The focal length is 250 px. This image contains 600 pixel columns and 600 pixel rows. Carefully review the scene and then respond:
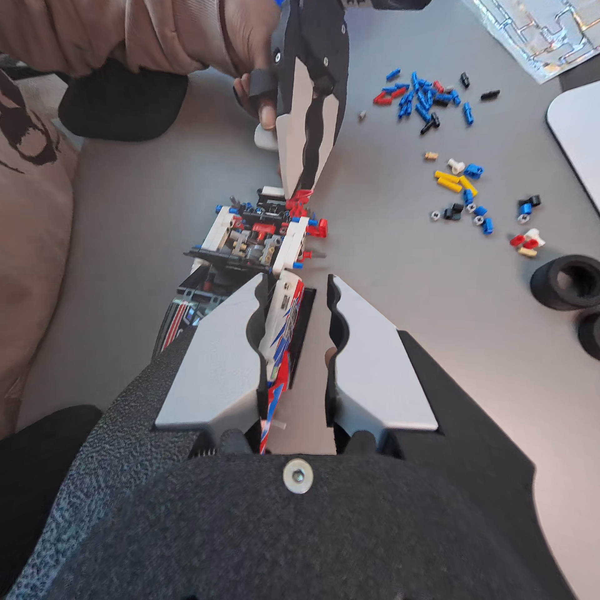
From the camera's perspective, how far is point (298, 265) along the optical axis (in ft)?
0.712

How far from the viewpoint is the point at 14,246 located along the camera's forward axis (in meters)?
0.262

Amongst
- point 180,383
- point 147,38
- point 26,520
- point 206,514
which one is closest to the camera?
point 206,514

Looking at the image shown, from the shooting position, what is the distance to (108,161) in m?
0.338

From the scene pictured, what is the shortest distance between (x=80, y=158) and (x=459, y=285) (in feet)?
1.636

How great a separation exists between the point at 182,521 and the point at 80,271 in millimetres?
368

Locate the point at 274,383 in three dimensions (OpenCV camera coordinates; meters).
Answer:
(-0.021, 0.068, 0.203)

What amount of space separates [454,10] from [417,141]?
18.2 cm

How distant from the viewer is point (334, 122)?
0.812 feet

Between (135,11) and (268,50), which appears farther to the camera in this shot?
(135,11)

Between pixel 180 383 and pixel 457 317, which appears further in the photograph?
pixel 457 317

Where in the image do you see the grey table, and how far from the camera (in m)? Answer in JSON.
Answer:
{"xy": [431, 294], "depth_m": 0.233}

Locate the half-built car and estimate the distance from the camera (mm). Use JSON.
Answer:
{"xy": [259, 237], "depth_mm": 243}

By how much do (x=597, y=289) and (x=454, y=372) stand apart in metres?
0.122

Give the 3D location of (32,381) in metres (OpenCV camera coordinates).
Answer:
(-0.301, 0.092, 0.283)

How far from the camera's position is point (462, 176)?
0.247 m

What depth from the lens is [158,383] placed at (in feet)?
0.237

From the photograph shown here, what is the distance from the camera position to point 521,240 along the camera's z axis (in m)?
0.223

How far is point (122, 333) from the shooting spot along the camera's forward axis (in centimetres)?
27.8
